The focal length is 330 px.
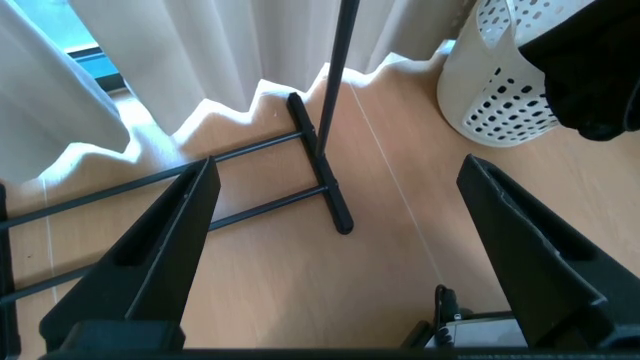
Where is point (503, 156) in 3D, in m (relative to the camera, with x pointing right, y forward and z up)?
(0.524, 0.916, 0.064)

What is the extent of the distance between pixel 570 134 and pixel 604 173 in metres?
0.140

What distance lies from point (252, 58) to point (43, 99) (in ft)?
1.371

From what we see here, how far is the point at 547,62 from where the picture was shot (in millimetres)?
585

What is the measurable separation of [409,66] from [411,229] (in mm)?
504

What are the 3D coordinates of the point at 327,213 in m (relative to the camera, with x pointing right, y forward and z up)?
(0.026, 0.814, -0.085)

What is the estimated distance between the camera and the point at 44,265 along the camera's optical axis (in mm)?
719

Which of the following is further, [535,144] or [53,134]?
[535,144]

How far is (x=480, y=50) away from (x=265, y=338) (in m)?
0.773

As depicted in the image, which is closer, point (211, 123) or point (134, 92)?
point (134, 92)

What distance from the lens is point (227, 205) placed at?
801 mm

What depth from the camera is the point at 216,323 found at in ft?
2.325

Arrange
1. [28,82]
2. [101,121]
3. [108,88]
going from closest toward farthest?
1. [28,82]
2. [101,121]
3. [108,88]

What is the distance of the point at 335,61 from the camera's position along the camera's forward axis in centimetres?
49.4

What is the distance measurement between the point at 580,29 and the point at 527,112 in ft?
0.669

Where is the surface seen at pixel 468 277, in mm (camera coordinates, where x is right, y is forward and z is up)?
(367, 788, -238)

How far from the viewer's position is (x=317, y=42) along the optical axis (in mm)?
751

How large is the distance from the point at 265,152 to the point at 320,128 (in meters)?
0.228

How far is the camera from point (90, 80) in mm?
649

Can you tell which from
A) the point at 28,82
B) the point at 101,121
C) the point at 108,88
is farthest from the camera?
the point at 108,88

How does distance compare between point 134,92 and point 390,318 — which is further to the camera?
point 390,318

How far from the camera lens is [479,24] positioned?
0.688m

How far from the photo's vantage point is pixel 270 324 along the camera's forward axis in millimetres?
717
